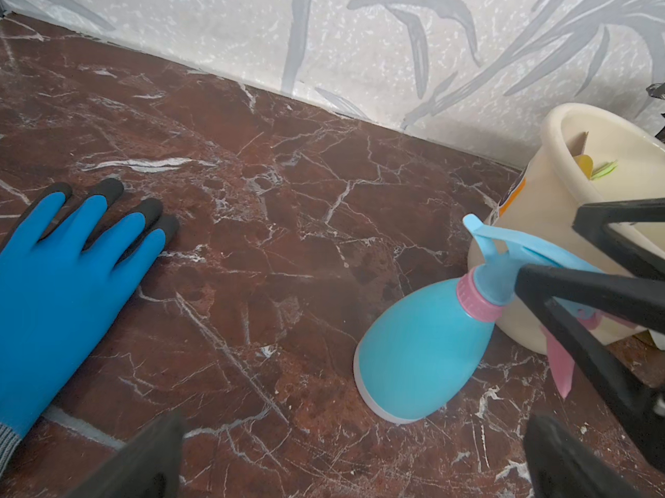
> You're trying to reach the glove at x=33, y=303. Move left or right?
left
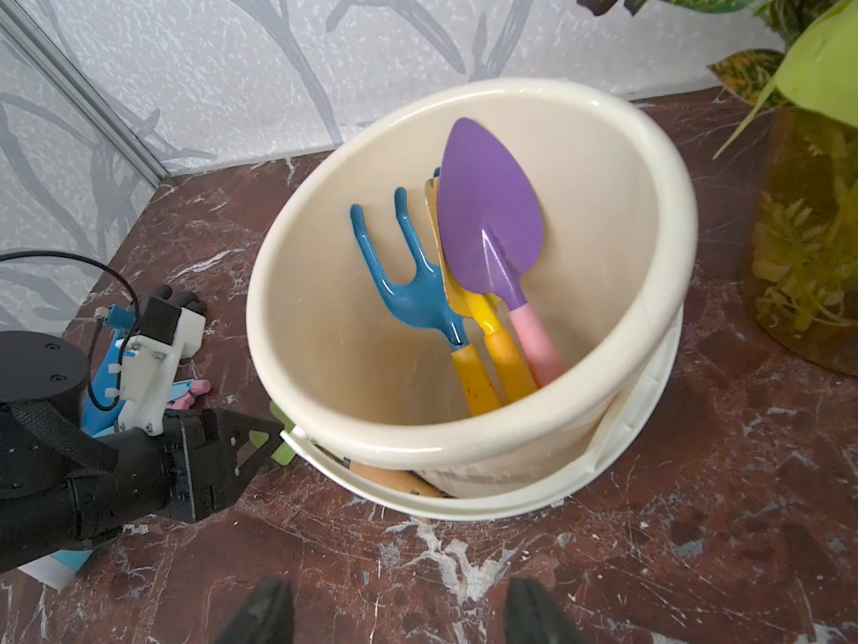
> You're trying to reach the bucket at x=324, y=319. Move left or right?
left
